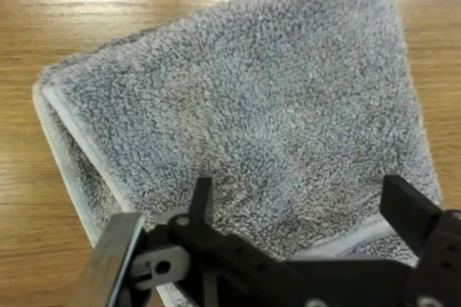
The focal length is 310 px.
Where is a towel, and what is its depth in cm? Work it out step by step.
Position in the image: (254, 95)
Endpoints: (43, 130), (424, 130)
Size in the image = 424 - 43 = 381 px
Physical size: about 20.0 cm
Distance from the camera = focal length * physical size / size in the image = 310 * 20.0 / 381 = 16.3 cm
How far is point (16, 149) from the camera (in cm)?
16.0
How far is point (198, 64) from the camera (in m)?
0.156
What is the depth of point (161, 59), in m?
0.154
